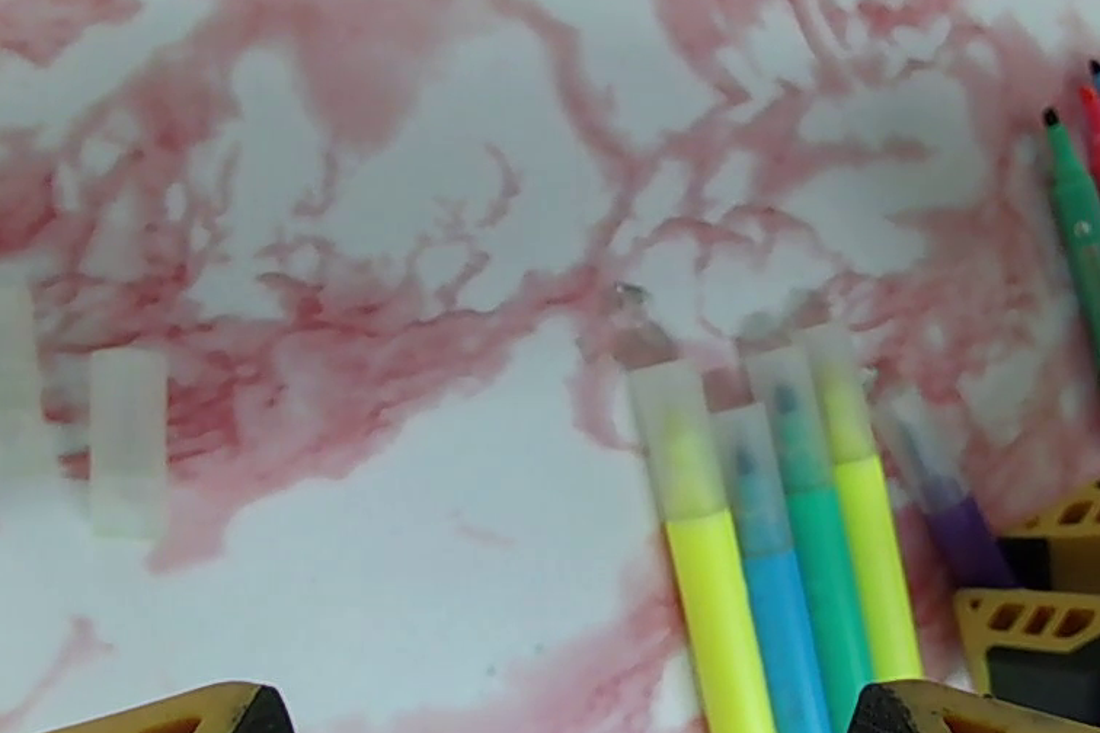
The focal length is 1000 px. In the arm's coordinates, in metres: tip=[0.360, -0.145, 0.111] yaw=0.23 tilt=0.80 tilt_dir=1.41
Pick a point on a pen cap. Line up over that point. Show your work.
Pen cap: pixel (668, 393)
Where the gripper would land: (321, 601)
Offset right in the image: about 0.078 m
Offset up in the image: about 0.047 m
Image right, in the arm's axes = (cos(yaw), sin(yaw)) = (cos(0.23), sin(0.23)) = (0.974, 0.228)
Image up, in the arm's axes = (-sin(yaw), cos(yaw)) = (-0.228, 0.974)
Move = offset right * image right + offset up * image up = 0.078 * (0.974, 0.228) + 0.047 * (-0.228, 0.974) = (0.065, 0.064) m
New position = tip + move = (0.360, -0.145) + (0.065, 0.064) = (0.425, -0.081) m
Distance to move = sqrt(0.065^2 + 0.064^2) = 0.091 m
Lined up before the move (within 0.02 m)? 0.091 >= 0.02, so no
